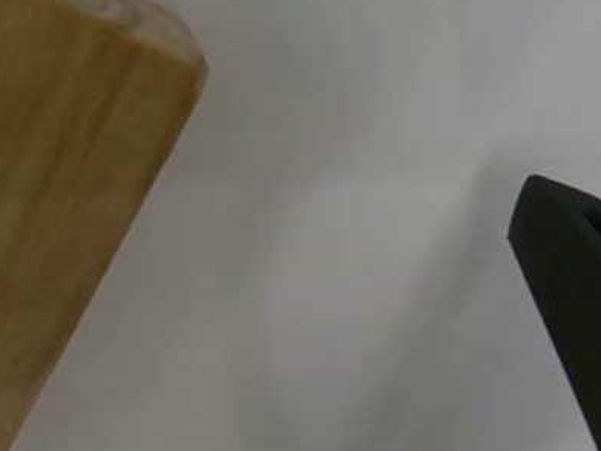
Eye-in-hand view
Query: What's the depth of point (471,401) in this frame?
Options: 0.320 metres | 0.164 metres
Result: 0.164 metres
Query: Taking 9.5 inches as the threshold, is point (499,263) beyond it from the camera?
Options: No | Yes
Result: No
